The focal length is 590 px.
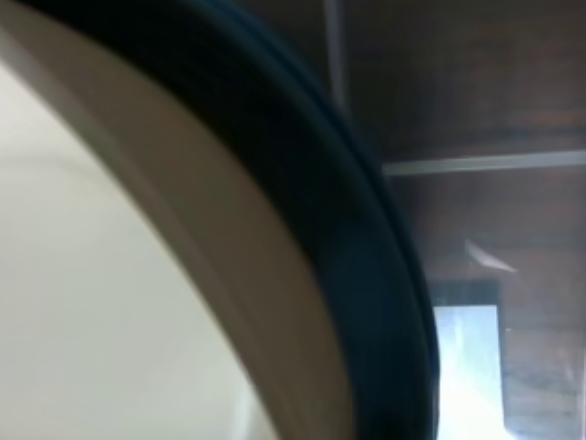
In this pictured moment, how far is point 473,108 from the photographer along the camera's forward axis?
16.2 centimetres

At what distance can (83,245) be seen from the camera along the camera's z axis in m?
0.13

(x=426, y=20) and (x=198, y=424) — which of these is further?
(x=426, y=20)

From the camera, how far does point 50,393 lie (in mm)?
140

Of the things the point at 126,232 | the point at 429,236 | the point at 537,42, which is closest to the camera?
the point at 126,232

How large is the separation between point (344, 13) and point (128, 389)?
114 millimetres

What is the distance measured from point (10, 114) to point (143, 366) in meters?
0.06

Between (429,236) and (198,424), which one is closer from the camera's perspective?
(198,424)

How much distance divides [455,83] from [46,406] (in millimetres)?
132

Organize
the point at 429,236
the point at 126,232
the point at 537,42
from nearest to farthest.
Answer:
1. the point at 126,232
2. the point at 537,42
3. the point at 429,236

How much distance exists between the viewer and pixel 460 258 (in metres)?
0.17

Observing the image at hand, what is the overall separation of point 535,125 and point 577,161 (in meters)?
0.01

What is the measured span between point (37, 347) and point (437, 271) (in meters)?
0.11

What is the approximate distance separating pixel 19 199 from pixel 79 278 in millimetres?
21

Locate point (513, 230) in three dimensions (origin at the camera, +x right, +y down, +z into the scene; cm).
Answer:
(6.4, 0.3, 16.5)

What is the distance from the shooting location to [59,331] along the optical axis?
0.14 meters

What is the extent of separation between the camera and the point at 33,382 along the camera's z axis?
0.14 metres

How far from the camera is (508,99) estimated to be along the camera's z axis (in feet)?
0.52

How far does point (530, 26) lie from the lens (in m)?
0.15

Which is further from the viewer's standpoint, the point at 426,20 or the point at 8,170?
the point at 426,20

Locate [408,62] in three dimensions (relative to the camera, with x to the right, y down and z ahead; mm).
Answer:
(32, -44, 165)

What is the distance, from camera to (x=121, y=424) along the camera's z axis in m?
0.14

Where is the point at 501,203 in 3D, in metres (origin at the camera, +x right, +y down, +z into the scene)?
(0.060, -0.005, 0.165)
